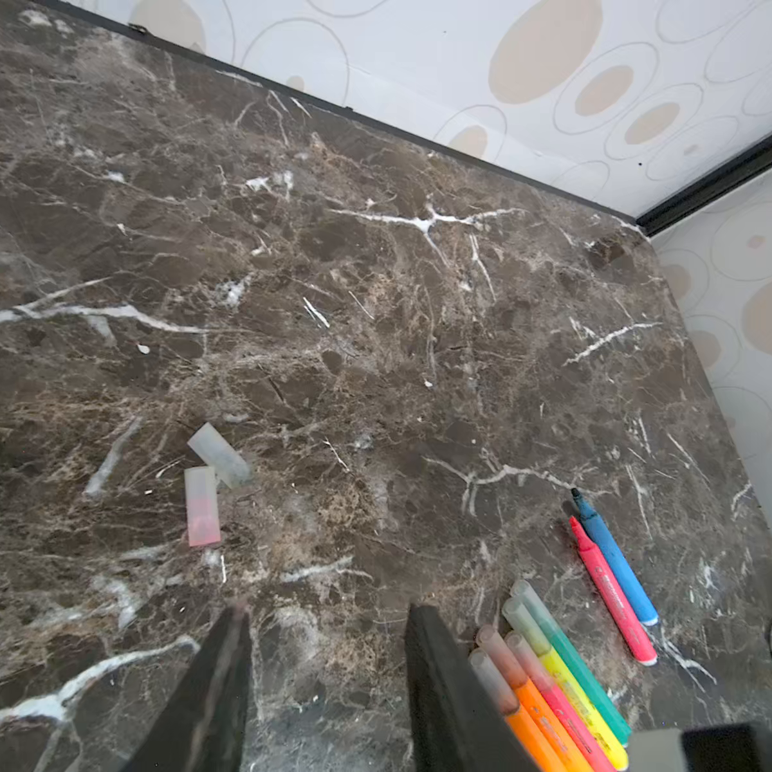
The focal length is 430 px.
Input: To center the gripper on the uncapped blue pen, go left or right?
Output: Right.
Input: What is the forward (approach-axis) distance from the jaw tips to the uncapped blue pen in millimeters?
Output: 201 mm.
